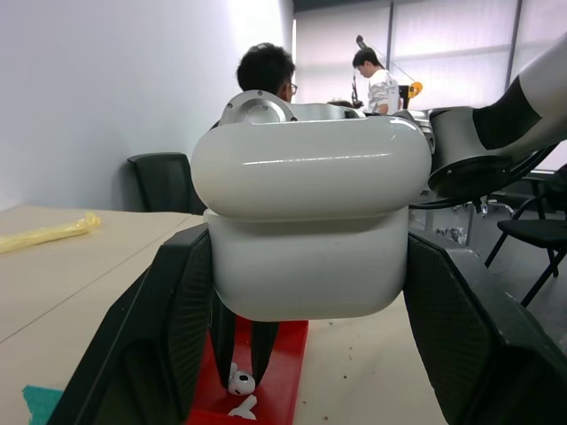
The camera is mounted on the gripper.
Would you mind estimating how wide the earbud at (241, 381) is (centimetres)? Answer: around 1.7 cm
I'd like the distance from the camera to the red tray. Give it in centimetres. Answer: around 24.3 cm
